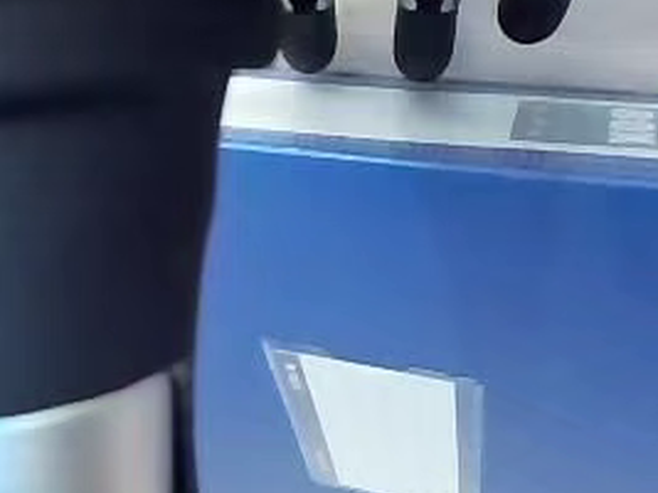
1. How far is point column 166, row 452 from me, looking through this camera? Answer in m. No need to be exact. Answer in JSON.
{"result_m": 0.06}
2. Locate a blue folder with one point. Answer in JSON.
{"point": [531, 309]}
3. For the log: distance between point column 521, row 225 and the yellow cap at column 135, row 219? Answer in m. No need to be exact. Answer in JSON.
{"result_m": null}
